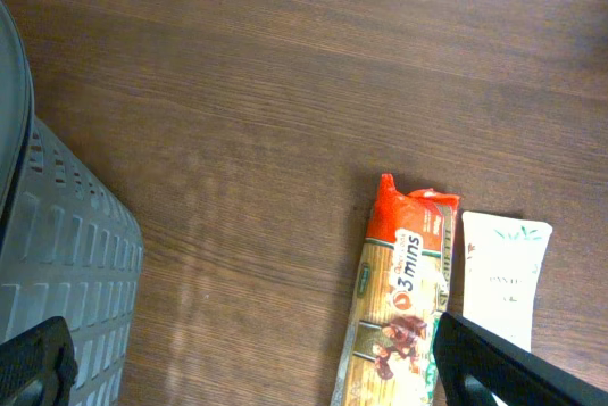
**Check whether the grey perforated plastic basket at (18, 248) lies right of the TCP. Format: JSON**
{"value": false}

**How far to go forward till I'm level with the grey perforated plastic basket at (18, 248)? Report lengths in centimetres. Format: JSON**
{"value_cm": 5.5}

